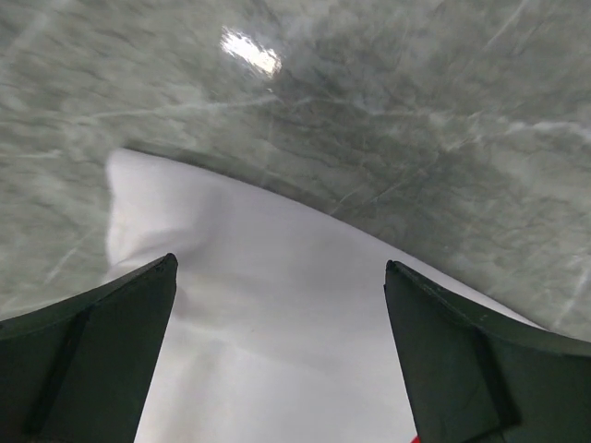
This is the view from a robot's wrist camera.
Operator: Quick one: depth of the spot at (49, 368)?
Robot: Its depth is about 3 inches.
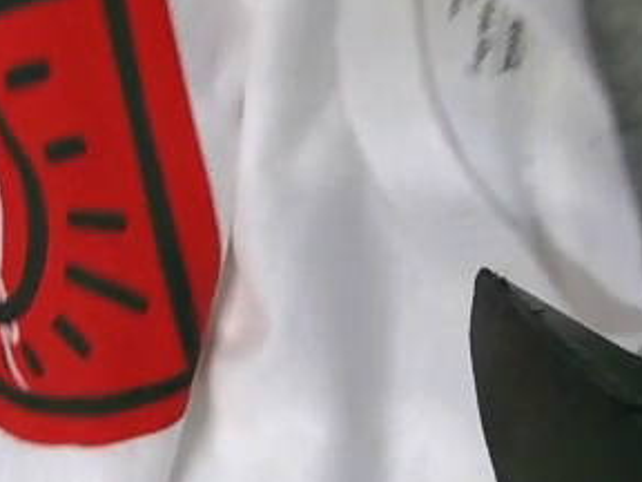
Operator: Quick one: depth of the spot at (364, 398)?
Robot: Its depth is about 10 inches.
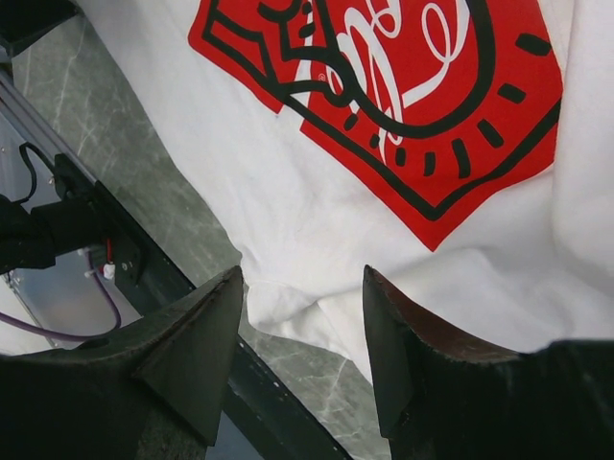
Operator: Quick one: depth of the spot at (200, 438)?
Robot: Its depth is about 4 inches.
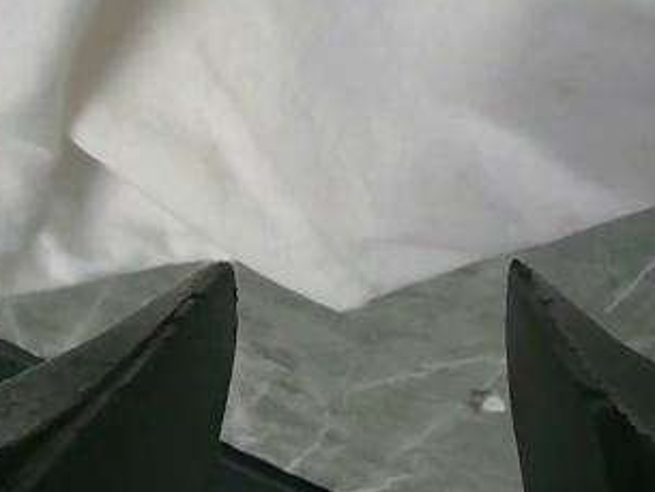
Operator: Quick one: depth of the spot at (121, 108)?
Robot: Its depth is about 9 inches.
